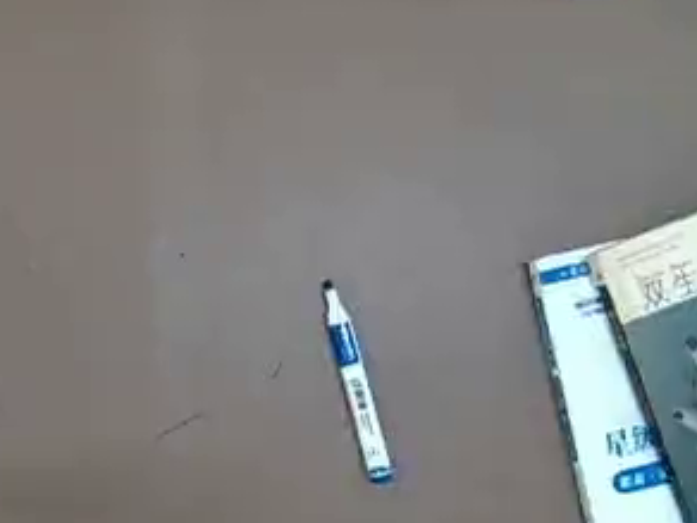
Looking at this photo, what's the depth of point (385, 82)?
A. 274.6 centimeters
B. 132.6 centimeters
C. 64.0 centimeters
C.
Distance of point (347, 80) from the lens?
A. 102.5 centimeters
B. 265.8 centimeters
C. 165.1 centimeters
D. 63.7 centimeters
D.
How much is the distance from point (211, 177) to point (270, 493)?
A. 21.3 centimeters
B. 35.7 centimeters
A.
